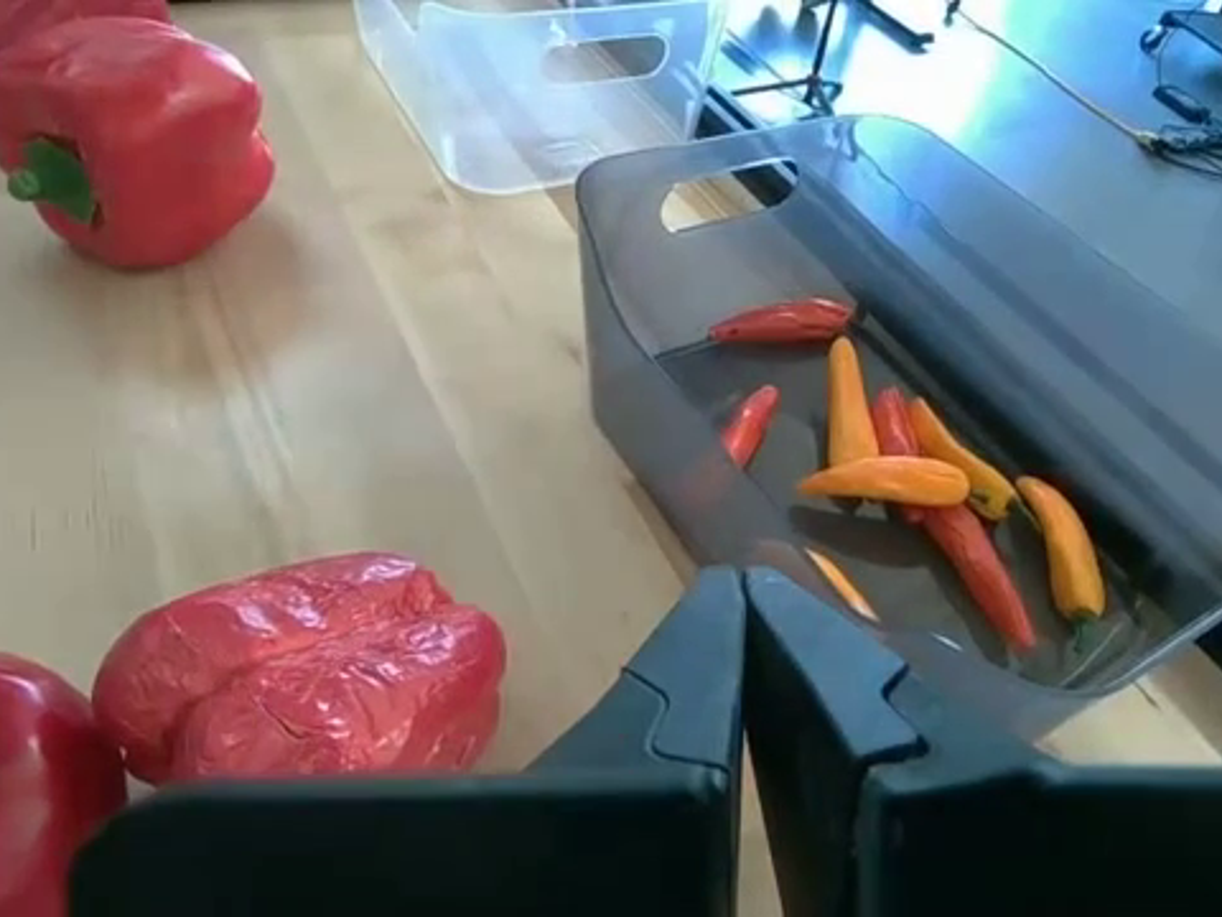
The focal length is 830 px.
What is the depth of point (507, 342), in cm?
31.0
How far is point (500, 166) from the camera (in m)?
0.366
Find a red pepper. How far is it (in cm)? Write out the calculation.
Location: (118, 105)
Edge pixels: (9, 190), (254, 83)
Size in pixels = sqrt((254 - 9)^2 + (190 - 83)^2) = 267 px
Physical size: about 9.0 cm
Distance = focal length * physical size / size in pixels = 830 * 9.0 / 267 = 28.0 cm
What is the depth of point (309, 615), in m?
0.168
